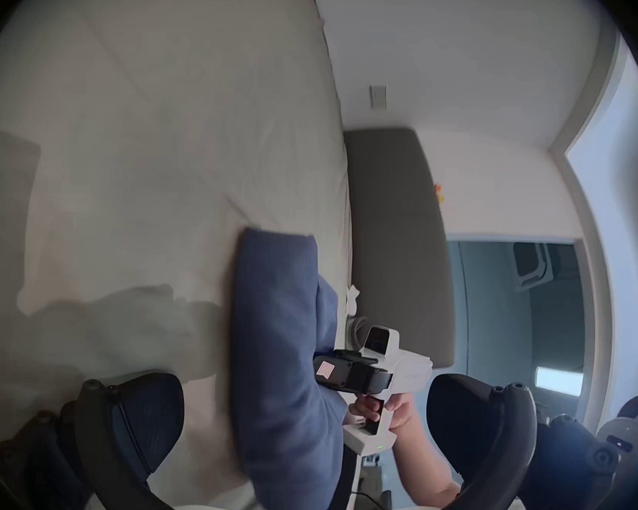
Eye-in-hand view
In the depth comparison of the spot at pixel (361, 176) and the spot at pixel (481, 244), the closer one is the spot at pixel (361, 176).
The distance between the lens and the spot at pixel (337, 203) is 0.742 m.
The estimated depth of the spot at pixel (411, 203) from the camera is 1.103 m.
